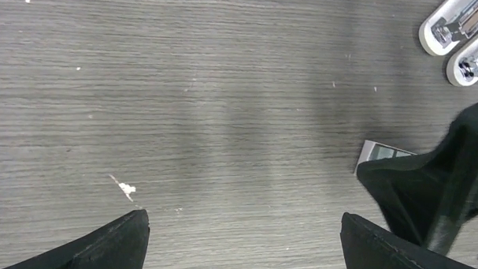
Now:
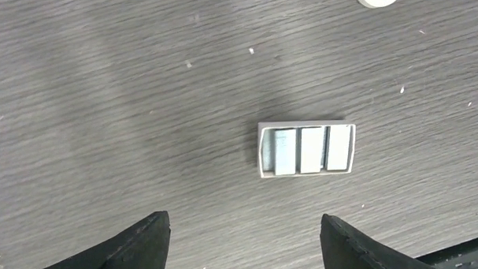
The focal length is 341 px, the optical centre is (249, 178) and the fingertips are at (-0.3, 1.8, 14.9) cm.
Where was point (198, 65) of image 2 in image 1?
[339, 87]
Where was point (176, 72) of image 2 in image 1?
[324, 87]
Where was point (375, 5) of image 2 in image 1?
[459, 83]
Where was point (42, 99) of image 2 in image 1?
[228, 75]
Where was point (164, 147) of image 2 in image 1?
[296, 138]
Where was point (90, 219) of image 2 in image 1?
[221, 179]
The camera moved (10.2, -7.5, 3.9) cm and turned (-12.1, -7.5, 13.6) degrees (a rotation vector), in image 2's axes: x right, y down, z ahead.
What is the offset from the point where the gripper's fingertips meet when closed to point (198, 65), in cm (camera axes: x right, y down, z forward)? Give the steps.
Same point in image 1: (339, 87)
Lens distortion: small
With the camera's turn undone = (339, 87) rotated by (12.1, 7.5, -13.6) degrees = (362, -29)
Shift in x = 362 - 198 = 164 px
Pixels from centre = 362 - 249 = 113 px
Depth = (focal length * move right - pixels from centre * move ahead) / shift = (341 * 10.2 - 113 * 3.9) / 164 = (3478.2 - 440.7) / 164 = 3037.5 / 164 = 18.5 cm
Right of the camera = (x - centre x) * depth / focal length = (198 - 249) * 18.5 / 341 = -2.8 cm
Down from the camera = (y - centre y) * depth / focal length = (65 - 178) * 18.5 / 341 = -6.1 cm
Offset = (right, down, depth) - fingertips = (-2.8, -6.1, 18.5) - (-0.3, 1.8, 14.9) = (-2.5, -7.9, 3.6) cm
Would the fingertips close on that exact spot? no
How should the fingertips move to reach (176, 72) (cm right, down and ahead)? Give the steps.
Same point in image 1: (324, 87)
Lens distortion: small
With the camera's turn undone = (324, 87) rotated by (12.1, 7.5, -13.6) degrees = (345, -24)
Shift in x = 345 - 176 = 169 px
Pixels from centre = 345 - 249 = 96 px
Depth = (focal length * move right - pixels from centre * move ahead) / shift = (341 * 10.2 - 96 * 3.9) / 169 = (3478.2 - 374.4) / 169 = 3103.8 / 169 = 18.4 cm
Right of the camera = (x - centre x) * depth / focal length = (176 - 249) * 18.4 / 341 = -3.9 cm
Down from the camera = (y - centre y) * depth / focal length = (72 - 178) * 18.4 / 341 = -5.7 cm
Offset = (right, down, depth) - fingertips = (-3.9, -5.7, 18.4) - (-0.3, 1.8, 14.9) = (-3.6, -7.5, 3.5) cm
Would the fingertips close on that exact spot? no
